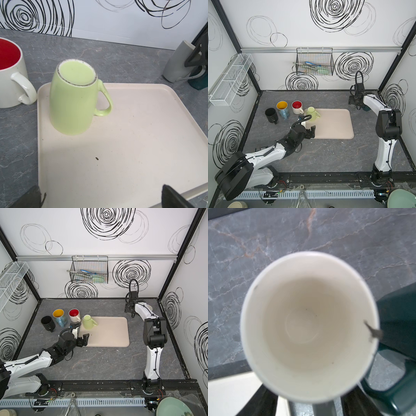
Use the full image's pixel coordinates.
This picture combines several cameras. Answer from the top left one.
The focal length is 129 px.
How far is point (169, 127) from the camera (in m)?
0.32
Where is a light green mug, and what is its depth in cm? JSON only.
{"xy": [72, 103], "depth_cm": 18.7}
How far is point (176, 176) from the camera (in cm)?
25.5
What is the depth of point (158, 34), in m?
0.57
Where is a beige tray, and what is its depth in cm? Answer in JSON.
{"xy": [138, 152], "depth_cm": 26.2}
